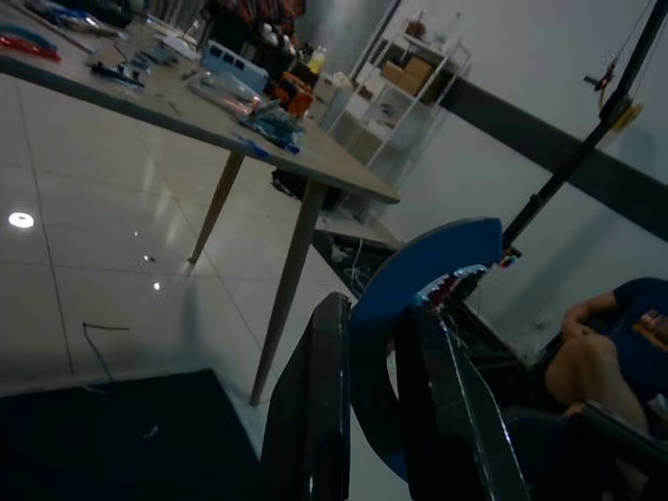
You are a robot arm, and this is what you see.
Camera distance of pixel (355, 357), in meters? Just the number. 0.092
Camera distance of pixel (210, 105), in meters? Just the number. 0.805
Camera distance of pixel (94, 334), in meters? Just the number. 1.079
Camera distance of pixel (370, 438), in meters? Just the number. 0.094
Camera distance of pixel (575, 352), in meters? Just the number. 1.170
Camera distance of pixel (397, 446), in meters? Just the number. 0.094
